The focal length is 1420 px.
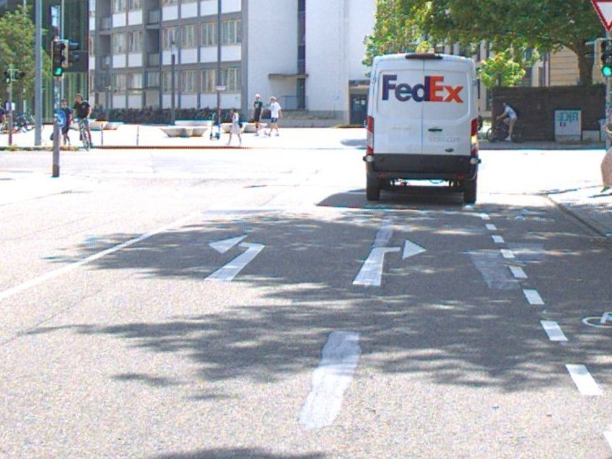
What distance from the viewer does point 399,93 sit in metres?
24.6

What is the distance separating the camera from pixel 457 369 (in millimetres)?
8743

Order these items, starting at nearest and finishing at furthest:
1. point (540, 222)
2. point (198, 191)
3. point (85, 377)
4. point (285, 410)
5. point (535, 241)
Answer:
1. point (285, 410)
2. point (85, 377)
3. point (535, 241)
4. point (540, 222)
5. point (198, 191)

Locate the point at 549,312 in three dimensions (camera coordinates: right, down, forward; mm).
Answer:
(1953, 640, 11391)

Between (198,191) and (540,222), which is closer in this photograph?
(540,222)

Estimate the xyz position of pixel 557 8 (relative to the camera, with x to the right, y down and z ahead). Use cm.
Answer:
(1071, -896, 5960)

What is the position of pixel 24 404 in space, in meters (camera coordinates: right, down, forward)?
(-1.47, 0.86, 7.57)

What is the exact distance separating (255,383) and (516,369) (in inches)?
66.6

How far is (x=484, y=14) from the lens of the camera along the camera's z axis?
63879 mm

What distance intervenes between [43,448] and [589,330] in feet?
16.8

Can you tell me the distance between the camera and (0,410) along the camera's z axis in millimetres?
7407

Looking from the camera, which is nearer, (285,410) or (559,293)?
(285,410)

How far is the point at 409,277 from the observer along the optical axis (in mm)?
13613

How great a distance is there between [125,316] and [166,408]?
3357 millimetres

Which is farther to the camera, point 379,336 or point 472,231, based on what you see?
point 472,231

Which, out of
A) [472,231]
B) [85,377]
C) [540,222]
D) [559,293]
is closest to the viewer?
[85,377]

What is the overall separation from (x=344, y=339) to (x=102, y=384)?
2.23 meters

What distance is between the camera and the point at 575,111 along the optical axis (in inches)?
2468

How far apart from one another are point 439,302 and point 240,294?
171cm

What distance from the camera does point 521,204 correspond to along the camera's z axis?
82.9 feet

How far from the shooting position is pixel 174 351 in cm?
934

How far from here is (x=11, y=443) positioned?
6706 mm

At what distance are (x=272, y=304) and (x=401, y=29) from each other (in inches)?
2705
